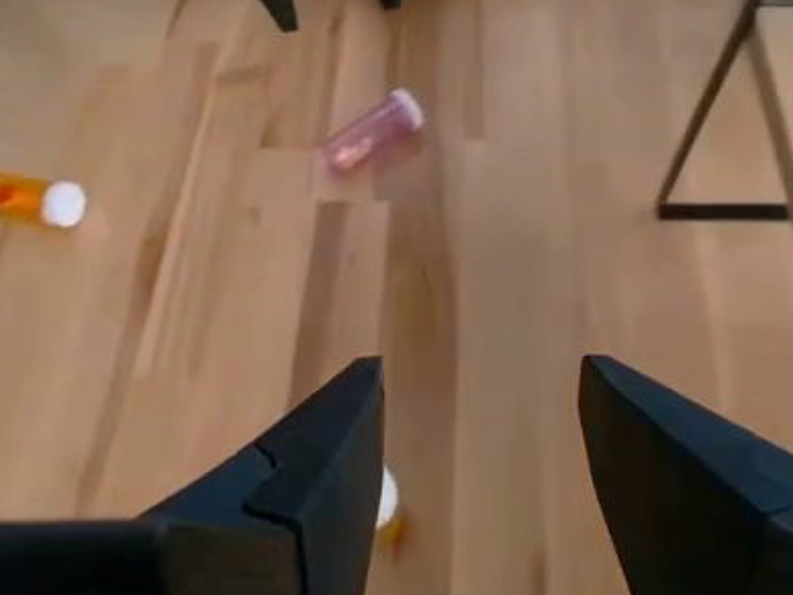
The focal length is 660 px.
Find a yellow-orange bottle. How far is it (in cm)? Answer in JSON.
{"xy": [29, 199], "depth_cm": 39.7}
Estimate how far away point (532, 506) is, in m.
0.313
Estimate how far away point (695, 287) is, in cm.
36.1
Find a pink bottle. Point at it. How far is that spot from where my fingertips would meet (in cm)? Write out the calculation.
Where the fingertips would meet: at (494, 381), depth ≈ 10.9 cm
Pink bottle: at (397, 117), depth ≈ 41.1 cm
Forward = object depth − fingertip depth = 41.1 − 10.9 = 30.2 cm
Right of the fingertips ≈ -3.1 cm
Down from the fingertips ≈ -11.2 cm
Total distance = √(forward² + right² + down²) = √(30.2² + (-3.1)² + (-11.2)²) = 32.4 cm
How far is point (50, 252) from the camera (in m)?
0.393
